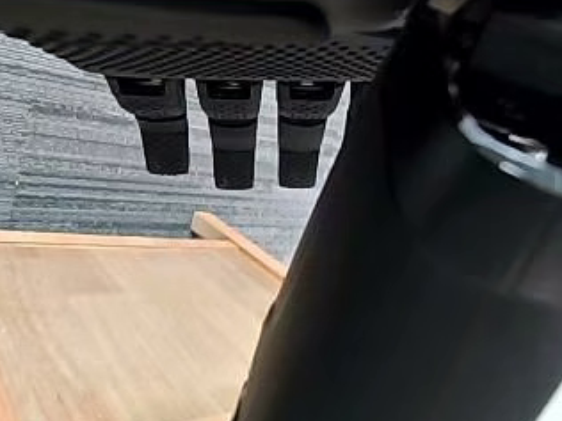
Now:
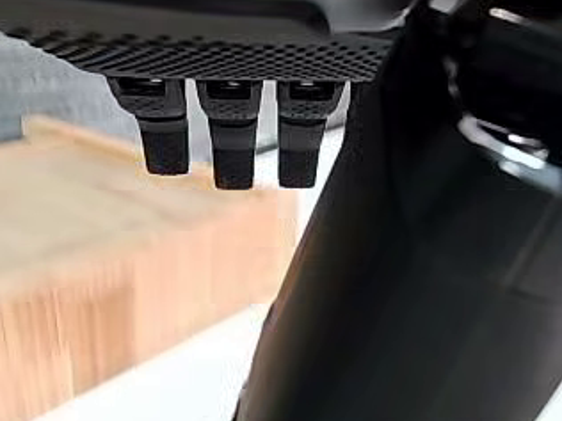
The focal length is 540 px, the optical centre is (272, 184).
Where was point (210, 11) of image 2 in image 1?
on the gripper
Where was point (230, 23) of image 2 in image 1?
on the gripper
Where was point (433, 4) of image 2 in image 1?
on the gripper
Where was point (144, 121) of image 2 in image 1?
on the gripper
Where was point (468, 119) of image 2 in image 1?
on the gripper
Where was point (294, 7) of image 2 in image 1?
on the gripper
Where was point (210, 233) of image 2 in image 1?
out of view
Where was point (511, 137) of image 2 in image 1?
on the gripper
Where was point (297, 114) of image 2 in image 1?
on the gripper
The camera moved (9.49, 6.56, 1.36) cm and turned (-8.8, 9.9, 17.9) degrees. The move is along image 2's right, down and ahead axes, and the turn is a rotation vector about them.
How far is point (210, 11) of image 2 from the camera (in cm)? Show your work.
Match in image 1: it moves with the camera, so can't triangulate
Depth by eye ≈ 6.2 cm
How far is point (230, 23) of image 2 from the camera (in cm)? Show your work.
Match in image 1: it moves with the camera, so can't triangulate
Depth by eye ≈ 6.6 cm
